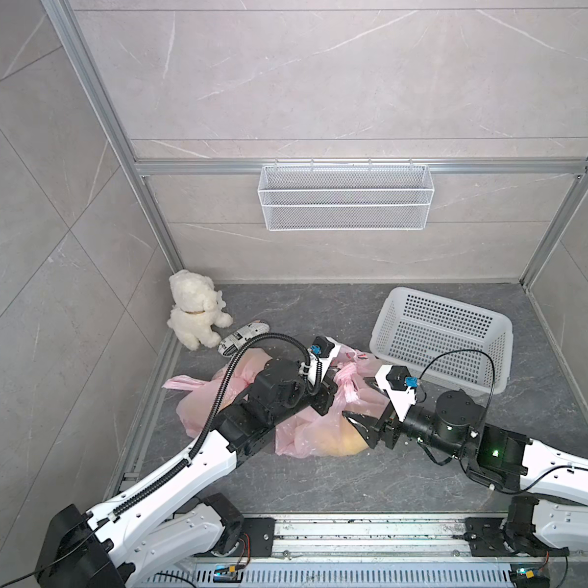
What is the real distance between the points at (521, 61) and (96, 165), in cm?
98.2
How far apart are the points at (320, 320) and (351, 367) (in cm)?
43.7
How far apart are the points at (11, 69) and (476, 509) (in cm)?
122.4
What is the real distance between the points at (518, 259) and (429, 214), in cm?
46.7
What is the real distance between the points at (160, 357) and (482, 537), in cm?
98.0
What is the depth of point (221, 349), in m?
1.021
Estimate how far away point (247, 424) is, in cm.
55.5
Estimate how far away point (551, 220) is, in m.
1.083
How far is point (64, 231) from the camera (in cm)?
73.3
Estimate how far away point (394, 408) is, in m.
0.579
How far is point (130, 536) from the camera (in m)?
0.417
